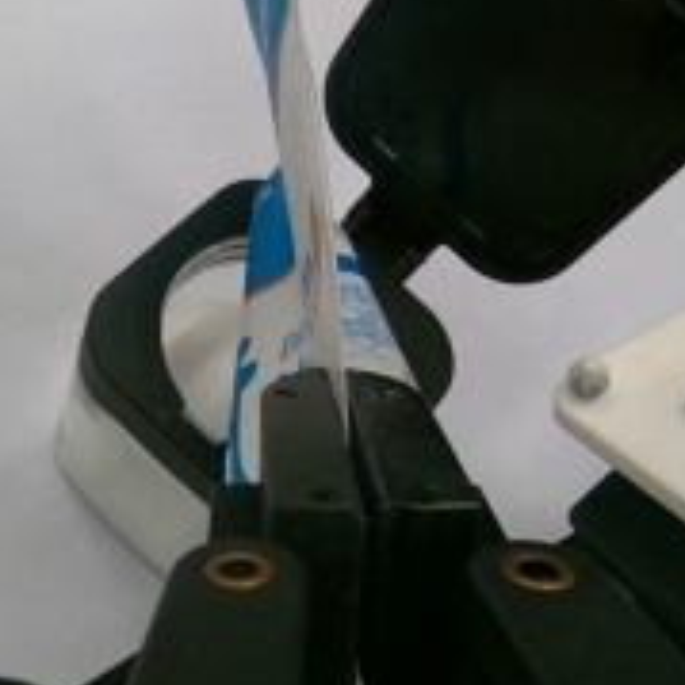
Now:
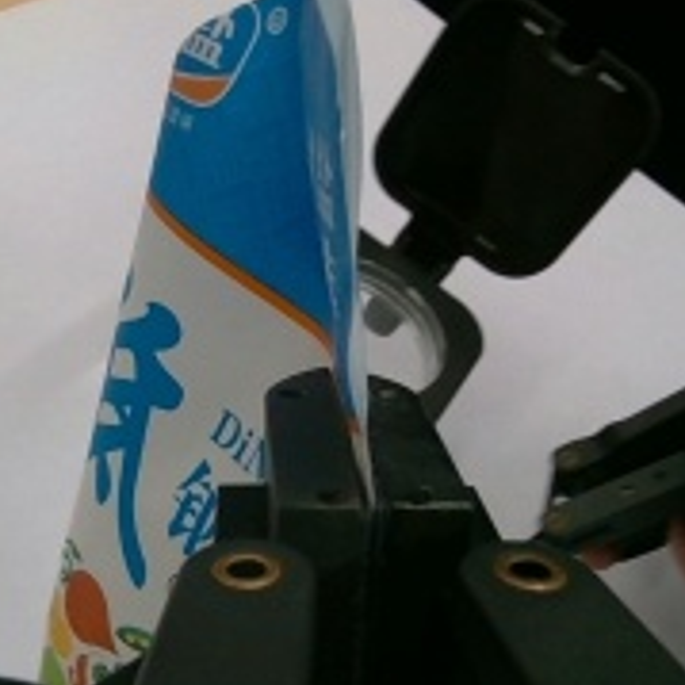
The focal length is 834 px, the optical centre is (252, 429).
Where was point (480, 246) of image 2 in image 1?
[466, 234]
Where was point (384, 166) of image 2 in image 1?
[338, 106]
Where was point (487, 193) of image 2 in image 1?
[481, 160]
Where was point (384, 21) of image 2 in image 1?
out of view
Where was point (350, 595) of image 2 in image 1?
on the gripper
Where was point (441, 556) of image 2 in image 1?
on the gripper
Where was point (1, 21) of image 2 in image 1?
out of view
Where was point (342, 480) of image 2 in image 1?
on the gripper
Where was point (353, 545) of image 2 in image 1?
on the gripper
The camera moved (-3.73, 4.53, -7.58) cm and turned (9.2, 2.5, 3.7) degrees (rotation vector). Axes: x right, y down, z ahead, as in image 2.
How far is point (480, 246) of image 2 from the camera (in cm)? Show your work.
In image 1: (466, 234)
Lens distortion: small
Corrected for the turn = (466, 234) rotated by (-9.2, -2.5, -3.7) degrees = (414, 361)
Disparity in y = 361 − 246 = 115 px
Pixels from centre = 361 − 429 = -68 px
Depth = (focal length × move down − pixels from centre × move ahead) / disparity = (834 × 4.53 − (-68) × (-7.58)) / 115 = (3778.02 − 515.44) / 115 = 3262.58 / 115 = 28.4 cm
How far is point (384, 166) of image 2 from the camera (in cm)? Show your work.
In image 1: (338, 106)
Lens distortion: small
Corrected for the turn = (338, 106) rotated by (-9.2, -2.5, -3.7) degrees = (282, 249)
Disparity in x = 282 − 384 = -102 px
Pixels from centre = 282 − 252 = 30 px
Depth = (focal length × move right − pixels from centre × move ahead) / disparity = (834 × (-3.73) − 30 × (-7.58)) / (-102) = (-3110.82 − (-227.4)) / (-102) = -2883.42 / (-102) = 28.3 cm
